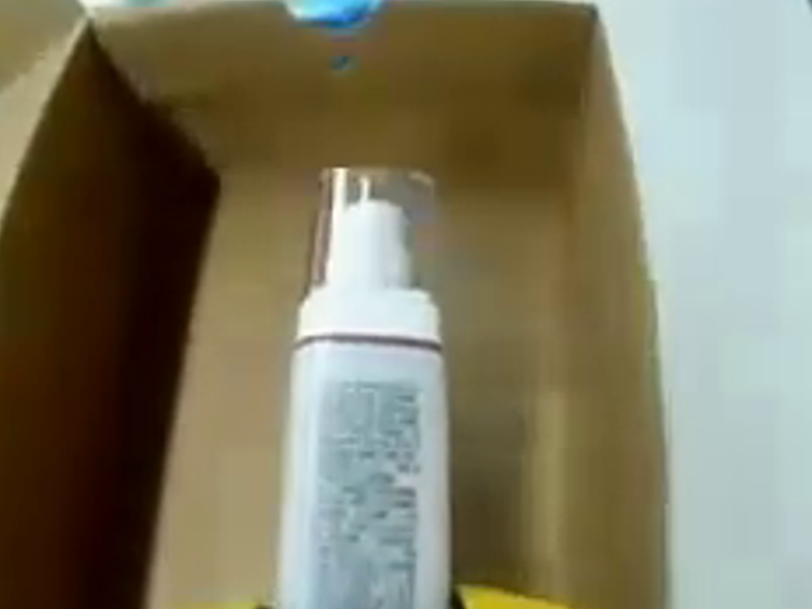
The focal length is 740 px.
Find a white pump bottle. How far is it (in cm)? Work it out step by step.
Location: (362, 509)
Edge pixels: (283, 495), (448, 498)
Size in the image = sqrt((448 - 283)^2 + (498 - 495)^2) = 165 px
Physical size: about 2.7 cm
Distance from the camera = focal length * physical size / size in the image = 740 * 2.7 / 165 = 12.1 cm
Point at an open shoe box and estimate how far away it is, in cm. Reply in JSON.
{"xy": [26, 316], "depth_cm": 17.9}
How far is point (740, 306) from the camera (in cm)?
24.3
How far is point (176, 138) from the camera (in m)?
0.252
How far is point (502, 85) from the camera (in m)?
0.220
